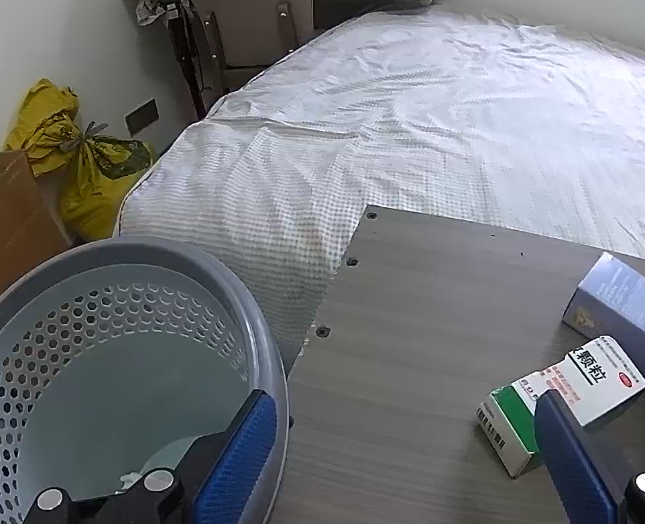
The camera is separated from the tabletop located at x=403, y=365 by 8 inches.
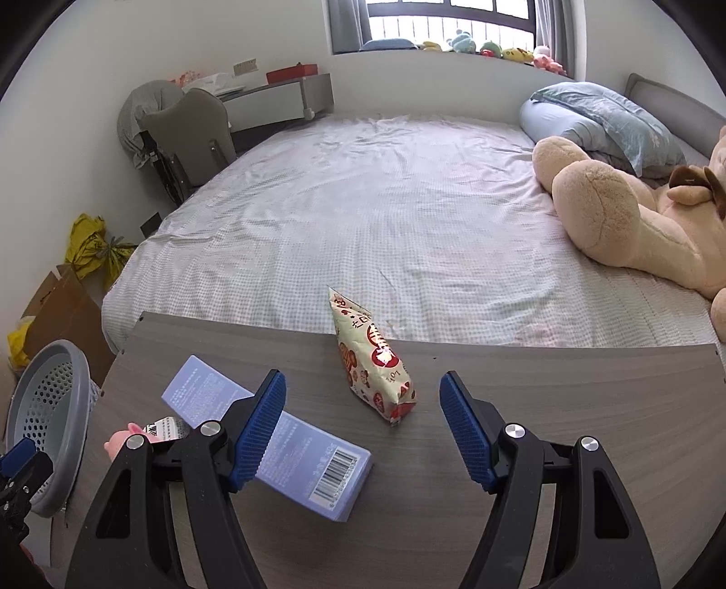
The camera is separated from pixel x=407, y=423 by 7 inches.
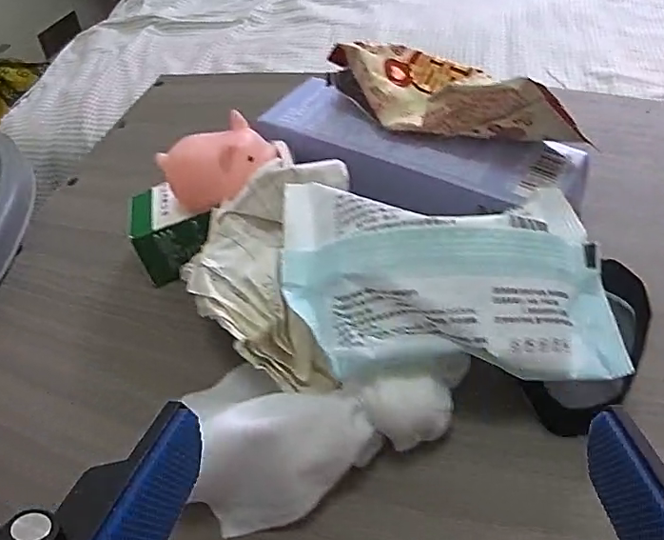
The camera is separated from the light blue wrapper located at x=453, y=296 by 6 inches.
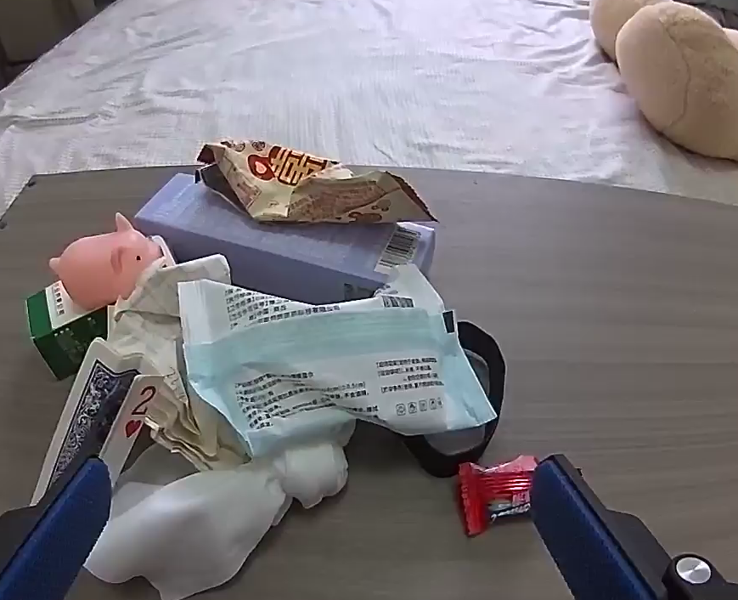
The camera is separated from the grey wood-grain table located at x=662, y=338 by 10 inches.
